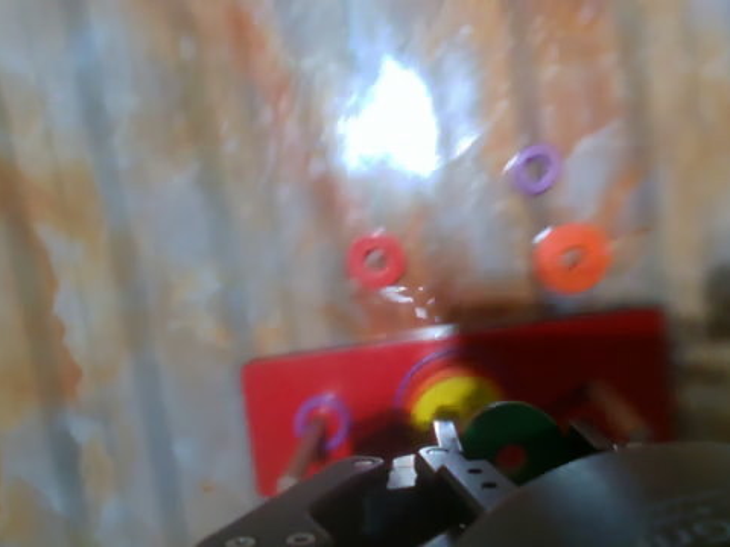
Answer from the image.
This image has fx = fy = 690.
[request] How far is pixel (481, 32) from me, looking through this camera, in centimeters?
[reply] 28.5 cm
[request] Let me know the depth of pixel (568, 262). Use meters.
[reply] 0.290 m
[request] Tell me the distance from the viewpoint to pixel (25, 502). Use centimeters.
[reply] 32.8 cm
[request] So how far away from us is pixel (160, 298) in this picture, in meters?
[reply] 0.311 m
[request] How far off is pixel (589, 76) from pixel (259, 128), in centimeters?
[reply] 14.1 cm
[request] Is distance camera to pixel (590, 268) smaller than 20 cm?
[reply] nope
